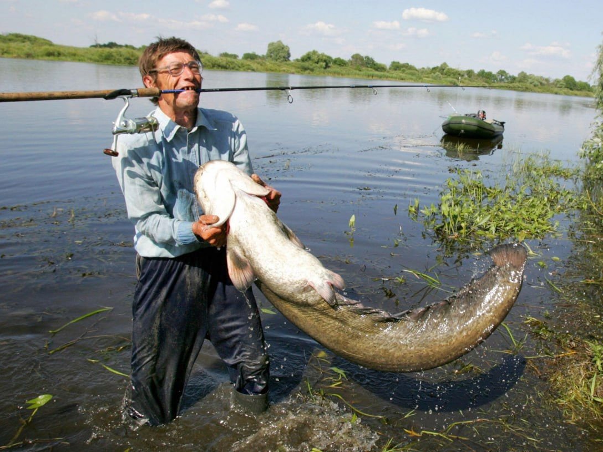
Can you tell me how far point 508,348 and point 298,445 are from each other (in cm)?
242

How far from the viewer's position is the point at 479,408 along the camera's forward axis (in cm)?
386

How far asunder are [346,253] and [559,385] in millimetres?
3428

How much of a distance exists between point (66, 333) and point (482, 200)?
26.4 feet

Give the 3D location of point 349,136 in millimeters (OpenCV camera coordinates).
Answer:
(1836, -3409, 18305)

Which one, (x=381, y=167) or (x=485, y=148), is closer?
(x=381, y=167)

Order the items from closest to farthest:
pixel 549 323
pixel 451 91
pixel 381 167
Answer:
pixel 549 323 < pixel 381 167 < pixel 451 91

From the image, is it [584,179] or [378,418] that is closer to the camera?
[378,418]

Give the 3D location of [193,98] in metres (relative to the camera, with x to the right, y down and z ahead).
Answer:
(-0.66, -0.78, 2.93)

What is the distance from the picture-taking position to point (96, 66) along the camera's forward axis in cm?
4423

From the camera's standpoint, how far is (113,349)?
179 inches

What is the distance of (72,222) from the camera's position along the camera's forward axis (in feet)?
24.9

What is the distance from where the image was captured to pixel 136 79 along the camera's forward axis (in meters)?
31.3

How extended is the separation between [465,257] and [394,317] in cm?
464

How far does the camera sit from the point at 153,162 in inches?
112

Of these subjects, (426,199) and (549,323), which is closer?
(549,323)

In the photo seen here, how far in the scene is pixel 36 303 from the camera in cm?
524

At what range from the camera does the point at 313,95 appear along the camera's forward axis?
36867 mm

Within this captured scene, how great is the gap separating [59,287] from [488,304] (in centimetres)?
489

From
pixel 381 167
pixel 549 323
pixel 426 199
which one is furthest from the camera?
pixel 381 167

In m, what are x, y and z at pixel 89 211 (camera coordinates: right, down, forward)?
(-3.64, -0.25, 8.14)

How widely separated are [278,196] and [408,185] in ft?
29.7

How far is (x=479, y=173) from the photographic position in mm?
10302
